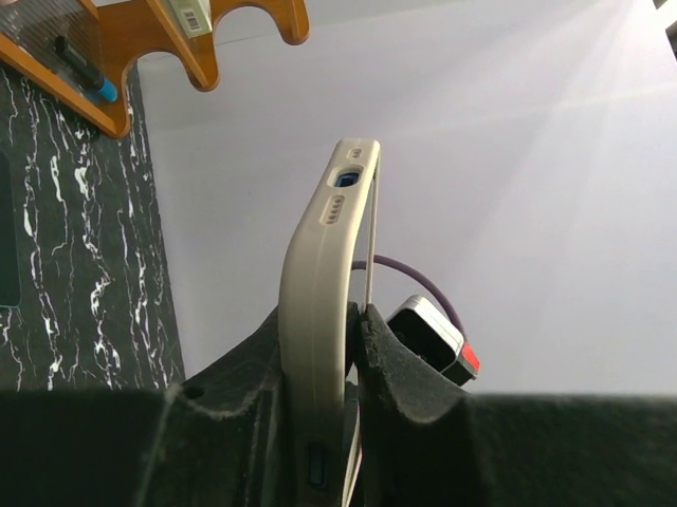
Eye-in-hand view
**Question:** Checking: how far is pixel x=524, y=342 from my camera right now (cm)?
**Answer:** Seen from the camera, pixel x=524, y=342 lies at a depth of 78.1cm.

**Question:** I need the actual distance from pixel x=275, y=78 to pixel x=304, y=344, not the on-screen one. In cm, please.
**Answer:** The real-world distance between pixel x=275, y=78 and pixel x=304, y=344 is approximately 83.5cm.

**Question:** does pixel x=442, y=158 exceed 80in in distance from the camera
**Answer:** no

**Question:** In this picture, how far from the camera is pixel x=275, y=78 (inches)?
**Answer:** The distance from the camera to pixel x=275, y=78 is 33.2in.

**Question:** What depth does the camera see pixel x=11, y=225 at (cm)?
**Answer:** The distance between the lens and pixel x=11, y=225 is 39.7cm.

